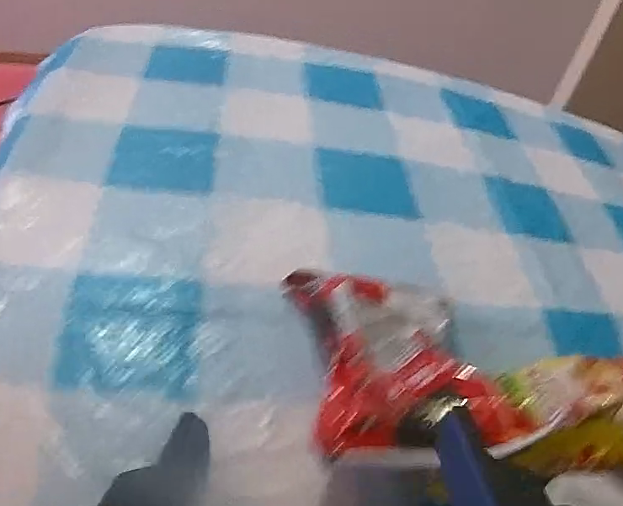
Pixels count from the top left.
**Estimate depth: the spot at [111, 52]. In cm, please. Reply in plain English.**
33.8cm from the camera.

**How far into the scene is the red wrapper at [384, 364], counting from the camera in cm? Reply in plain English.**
15.6cm from the camera.

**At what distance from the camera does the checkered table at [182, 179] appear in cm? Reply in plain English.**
The depth is 26.2cm.

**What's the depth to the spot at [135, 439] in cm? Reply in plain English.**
Somewhere near 16.6cm.

